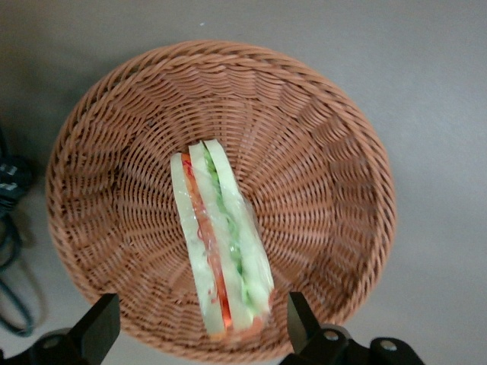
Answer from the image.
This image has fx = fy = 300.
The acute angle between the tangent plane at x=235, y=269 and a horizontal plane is 30 degrees.
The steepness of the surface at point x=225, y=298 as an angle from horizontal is 16 degrees.
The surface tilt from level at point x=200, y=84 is 59 degrees.
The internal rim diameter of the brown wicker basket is 266 mm.
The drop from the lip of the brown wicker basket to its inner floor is 45 mm.
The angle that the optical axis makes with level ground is 74 degrees.
